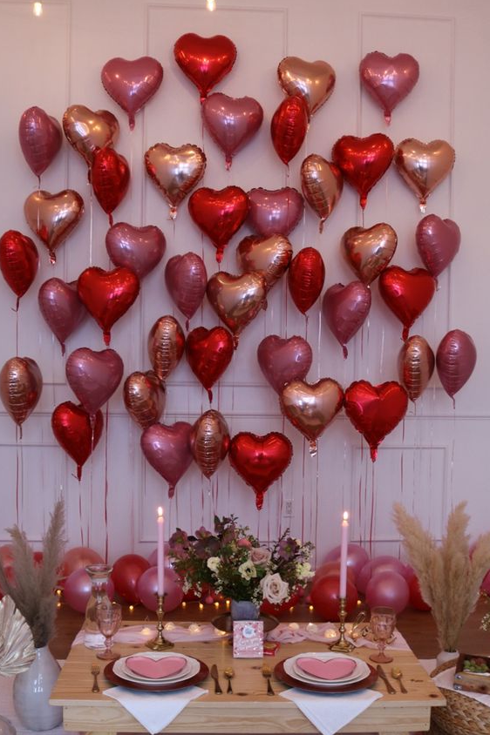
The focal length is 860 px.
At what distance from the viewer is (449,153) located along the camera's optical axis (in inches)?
157

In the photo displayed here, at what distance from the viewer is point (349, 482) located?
13.6 ft

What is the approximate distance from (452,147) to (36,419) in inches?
92.6

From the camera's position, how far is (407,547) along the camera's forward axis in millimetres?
2625

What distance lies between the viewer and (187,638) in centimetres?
238

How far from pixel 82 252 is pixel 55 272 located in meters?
0.16

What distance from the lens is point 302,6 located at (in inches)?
162

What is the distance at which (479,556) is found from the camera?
101 inches

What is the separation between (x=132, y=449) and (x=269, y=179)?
142cm

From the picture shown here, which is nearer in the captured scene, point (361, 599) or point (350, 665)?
point (350, 665)

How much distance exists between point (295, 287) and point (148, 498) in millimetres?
1219

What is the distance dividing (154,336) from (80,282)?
394 millimetres

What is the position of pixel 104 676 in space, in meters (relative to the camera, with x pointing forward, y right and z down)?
(2.11, -0.35, 0.77)

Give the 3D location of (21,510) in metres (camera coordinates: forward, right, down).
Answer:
(4.07, -1.06, 0.68)

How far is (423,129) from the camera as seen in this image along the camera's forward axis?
4.16 metres

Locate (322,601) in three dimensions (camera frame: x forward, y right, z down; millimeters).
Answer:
(3559, 321, 975)

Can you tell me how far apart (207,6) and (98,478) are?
2.19m

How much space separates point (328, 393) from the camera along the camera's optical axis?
367 centimetres

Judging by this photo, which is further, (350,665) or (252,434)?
(252,434)

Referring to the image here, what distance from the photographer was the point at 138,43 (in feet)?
13.3
